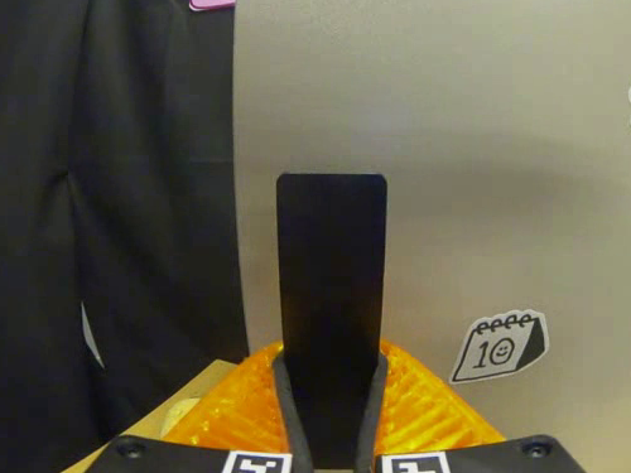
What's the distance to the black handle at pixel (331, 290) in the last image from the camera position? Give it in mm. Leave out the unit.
111
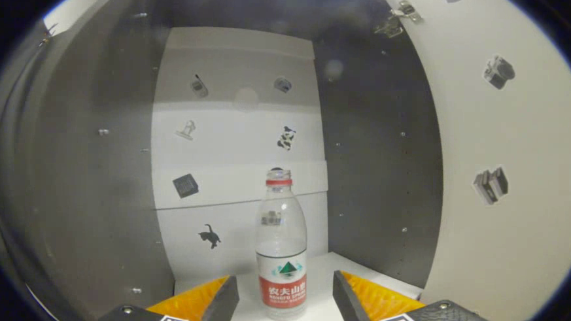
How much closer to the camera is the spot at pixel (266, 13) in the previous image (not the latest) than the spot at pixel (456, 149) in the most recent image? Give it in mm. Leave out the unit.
88
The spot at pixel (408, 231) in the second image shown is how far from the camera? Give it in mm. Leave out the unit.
279
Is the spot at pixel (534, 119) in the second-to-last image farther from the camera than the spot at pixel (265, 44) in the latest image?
nope
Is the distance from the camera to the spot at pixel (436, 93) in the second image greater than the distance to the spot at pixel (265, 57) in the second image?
nope
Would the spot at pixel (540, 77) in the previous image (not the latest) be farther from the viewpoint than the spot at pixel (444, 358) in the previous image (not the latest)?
nope
